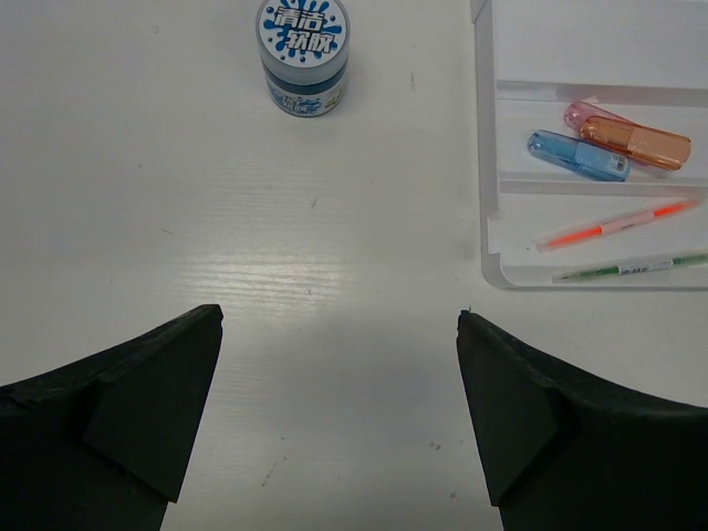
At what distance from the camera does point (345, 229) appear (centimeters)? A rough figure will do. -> 35
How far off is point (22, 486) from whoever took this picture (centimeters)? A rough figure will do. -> 6
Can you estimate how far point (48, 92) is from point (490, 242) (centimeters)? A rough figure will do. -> 37
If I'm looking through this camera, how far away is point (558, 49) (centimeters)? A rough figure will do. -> 37
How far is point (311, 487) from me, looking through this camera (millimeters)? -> 326
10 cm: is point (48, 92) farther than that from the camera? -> Yes.
